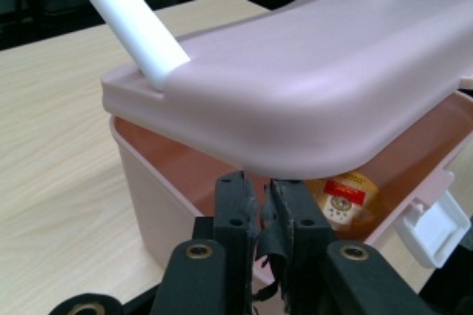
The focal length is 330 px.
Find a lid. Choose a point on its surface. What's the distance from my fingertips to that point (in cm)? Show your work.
Where the fingertips would meet: at (257, 206), depth ≈ 11.4 cm
Lid: at (304, 83), depth ≈ 9.1 cm
Ahead = object depth − fingertip depth = 9.1 − 11.4 = -2.3 cm
Right of the fingertips ≈ 1.1 cm
Down from the fingertips ≈ -3.5 cm
Distance = √(ahead² + right² + down²) = √((-2.3)² + 1.1² + (-3.5)²) = 4.3 cm
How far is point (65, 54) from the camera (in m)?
0.496
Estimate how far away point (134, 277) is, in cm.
26.4
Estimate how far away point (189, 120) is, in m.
0.127
